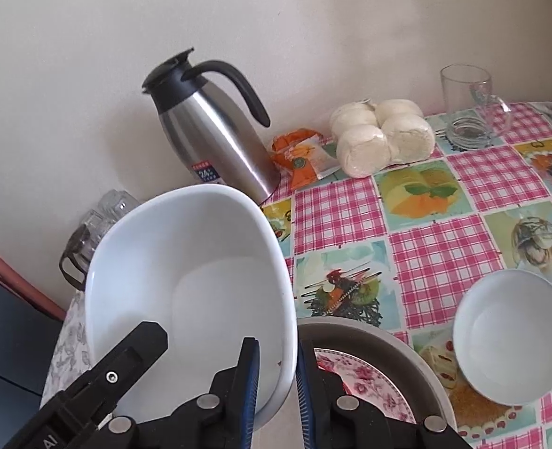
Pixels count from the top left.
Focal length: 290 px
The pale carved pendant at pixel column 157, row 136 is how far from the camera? not visible
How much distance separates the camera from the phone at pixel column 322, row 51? phone not found
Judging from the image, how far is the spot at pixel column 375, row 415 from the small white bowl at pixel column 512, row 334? 8.5 inches
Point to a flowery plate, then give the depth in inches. column 376, row 390, 7.3 inches
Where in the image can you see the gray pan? column 414, row 362
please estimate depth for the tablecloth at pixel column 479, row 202 11.8 inches
